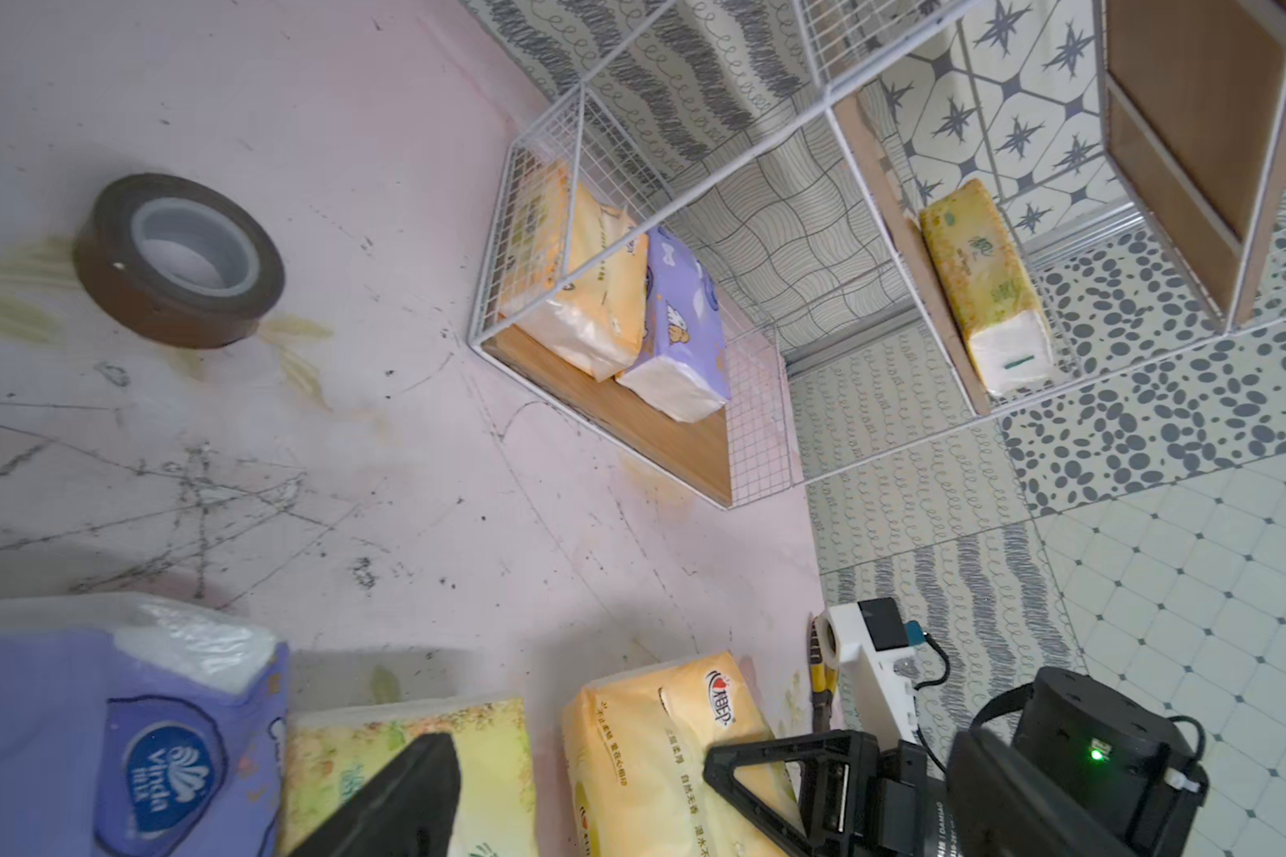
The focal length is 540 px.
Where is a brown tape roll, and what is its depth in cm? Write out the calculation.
Position in the image: (177, 259)
Edge pixels: (143, 336), (216, 191)
Size in the image = sqrt((216 - 143)^2 + (336 - 191)^2) = 162 px
True size ≈ 6.1 cm
Distance = focal length * true size / size in the image = 540 * 6.1 / 162 = 20.3 cm
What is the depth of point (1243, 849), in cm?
49.1
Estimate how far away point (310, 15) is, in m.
0.315
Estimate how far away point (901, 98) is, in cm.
58.0
